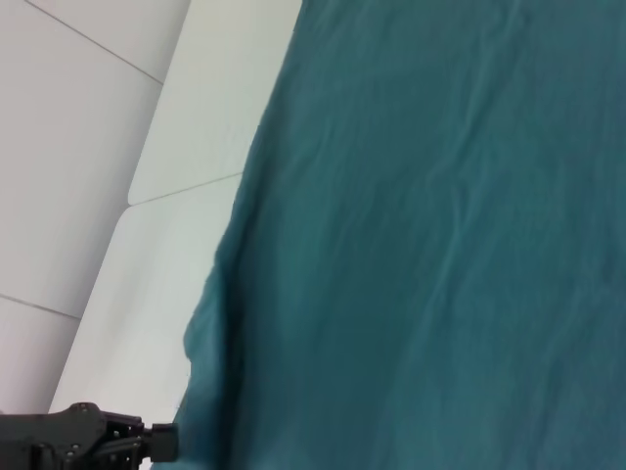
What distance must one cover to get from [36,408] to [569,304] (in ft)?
2.381

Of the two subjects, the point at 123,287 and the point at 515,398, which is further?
the point at 123,287

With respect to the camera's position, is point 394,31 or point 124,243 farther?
point 124,243

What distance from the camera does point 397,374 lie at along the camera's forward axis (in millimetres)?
375

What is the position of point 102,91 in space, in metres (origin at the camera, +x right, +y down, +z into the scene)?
(-0.315, -0.212, 0.869)

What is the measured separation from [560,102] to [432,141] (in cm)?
9.5

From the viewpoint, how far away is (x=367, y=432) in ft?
1.232

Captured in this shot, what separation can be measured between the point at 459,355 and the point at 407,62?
257 millimetres

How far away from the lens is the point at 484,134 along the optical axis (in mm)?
398

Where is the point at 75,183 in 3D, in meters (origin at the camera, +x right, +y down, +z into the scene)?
(-0.341, -0.075, 0.839)

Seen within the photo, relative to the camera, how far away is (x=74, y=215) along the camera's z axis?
2.744 feet

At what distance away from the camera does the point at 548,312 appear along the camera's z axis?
0.318 metres

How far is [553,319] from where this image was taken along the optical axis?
0.315 metres

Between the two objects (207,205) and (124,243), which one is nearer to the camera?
(207,205)

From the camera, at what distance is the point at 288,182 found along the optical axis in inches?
21.67

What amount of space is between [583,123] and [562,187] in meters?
0.040

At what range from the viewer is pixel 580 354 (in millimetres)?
298

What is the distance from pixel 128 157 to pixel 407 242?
60.2 cm

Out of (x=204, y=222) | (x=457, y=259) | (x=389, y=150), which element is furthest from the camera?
(x=204, y=222)

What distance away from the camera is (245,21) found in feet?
2.536

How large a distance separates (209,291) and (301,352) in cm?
14.5

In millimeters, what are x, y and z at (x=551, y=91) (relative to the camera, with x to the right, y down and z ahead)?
(145, -91, 373)

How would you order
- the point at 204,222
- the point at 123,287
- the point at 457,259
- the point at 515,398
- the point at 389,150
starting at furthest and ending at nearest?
the point at 123,287 → the point at 204,222 → the point at 389,150 → the point at 457,259 → the point at 515,398
